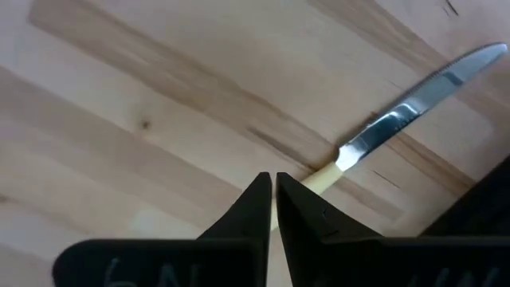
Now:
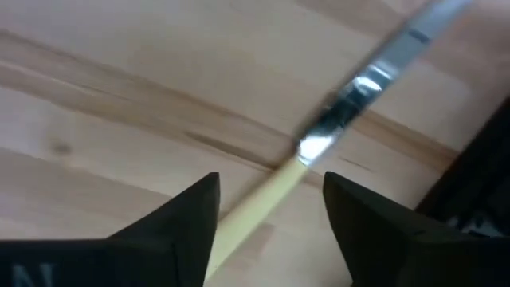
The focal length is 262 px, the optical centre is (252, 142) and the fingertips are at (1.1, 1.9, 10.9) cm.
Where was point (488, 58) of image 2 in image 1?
out of view
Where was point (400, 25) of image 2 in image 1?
[442, 66]
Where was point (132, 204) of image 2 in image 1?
[196, 185]
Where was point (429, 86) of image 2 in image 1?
[457, 121]
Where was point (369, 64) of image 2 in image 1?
[404, 99]
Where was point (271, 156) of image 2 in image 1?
[314, 159]
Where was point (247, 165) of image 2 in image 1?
[293, 163]
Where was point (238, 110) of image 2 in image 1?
[294, 115]
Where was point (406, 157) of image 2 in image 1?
[429, 179]
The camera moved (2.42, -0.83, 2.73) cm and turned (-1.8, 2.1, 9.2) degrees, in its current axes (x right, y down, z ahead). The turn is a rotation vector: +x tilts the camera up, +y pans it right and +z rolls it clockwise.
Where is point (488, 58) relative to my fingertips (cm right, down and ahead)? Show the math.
In image 1: out of view, so can't triangulate
Depth ≈ 12.8 cm
Right of the camera ≈ 11.7 cm
Down from the camera ≈ -4.2 cm
Offset = (right, down, depth) − fingertips = (11.7, -4.2, 12.8) − (1.1, 1.9, 10.9) = (10.6, -6.1, 1.9) cm
Between the fingers? no
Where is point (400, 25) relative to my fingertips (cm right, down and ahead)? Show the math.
In image 1: (442, 66)
Lens distortion: small
Corrected for the turn = (442, 66) rotated by (1.8, -2.1, -9.2) degrees = (415, 31)
Disparity in x = 415 − 400 = 15 px
Pixels from centre = 415 − 252 = 163 px
Depth = (focal length × move right − pixels from centre × move ahead) ÷ disparity = (262 × 2.42 − 163 × 2.73) ÷ 15 = (634.04 − 444.99) ÷ 15 = 189.05 ÷ 15 = 12.6 cm
Right of the camera = (x − centre x) × depth ÷ focal length = (400 − 252) × 12.6 ÷ 262 = 7.1 cm
Down from the camera = (y − centre y) × depth ÷ focal length = (25 − 142) × 12.6 ÷ 262 = -5.6 cm
Offset = (right, down, depth) − fingertips = (7.1, -5.6, 12.6) − (1.1, 1.9, 10.9) = (6.0, -7.5, 1.7) cm
Between the fingers? no
